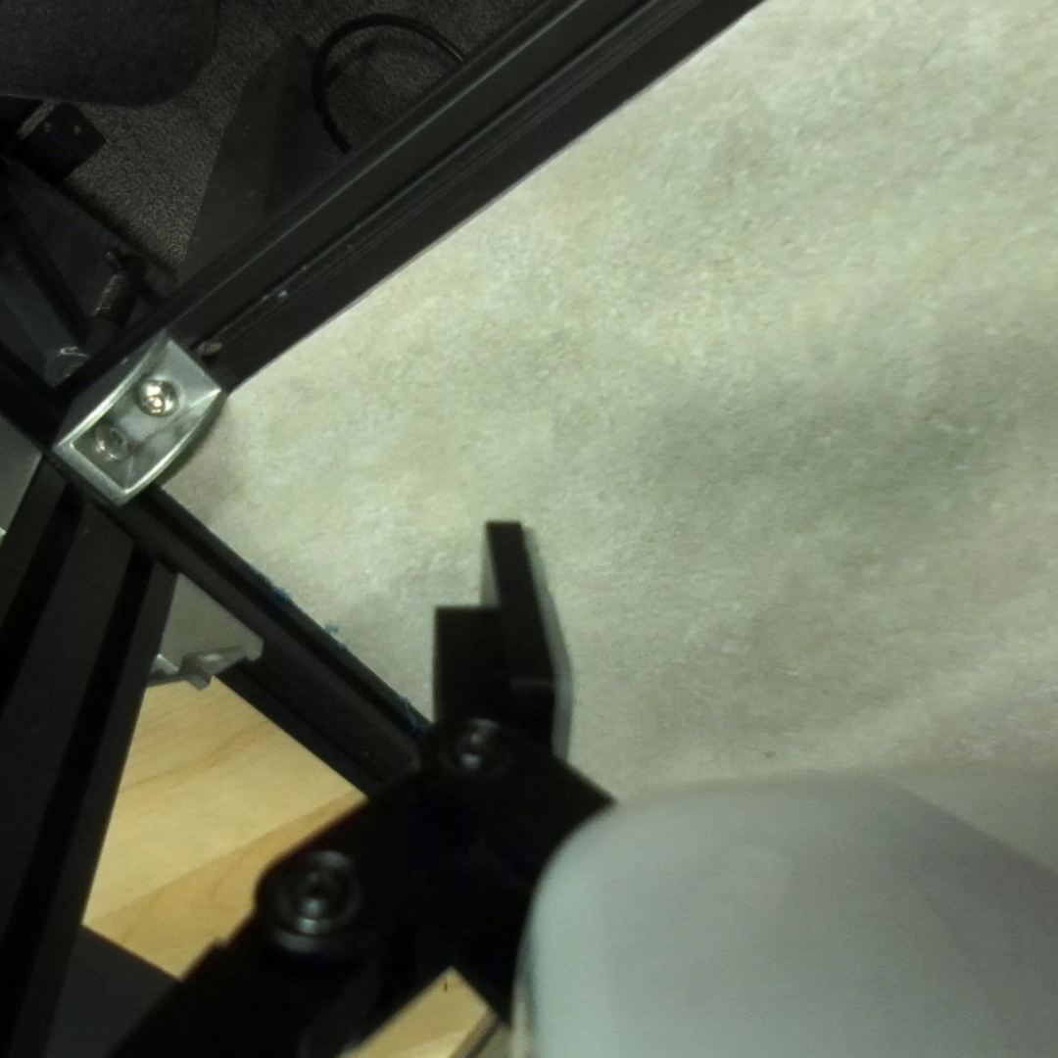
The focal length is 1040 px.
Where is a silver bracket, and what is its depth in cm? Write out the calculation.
Pixel: (140, 416)
Endpoints: (80, 474), (196, 363)
Apparent span = sqrt((196 - 80)^2 + (474 - 363)^2) = 161 px
Actual span ≈ 3.4 cm
Distance from the camera = focal length * actual span / apparent span = 1040 * 3.4 / 161 = 22.0 cm
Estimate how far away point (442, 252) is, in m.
0.21
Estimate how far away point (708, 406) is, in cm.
23.5
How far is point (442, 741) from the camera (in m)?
0.11
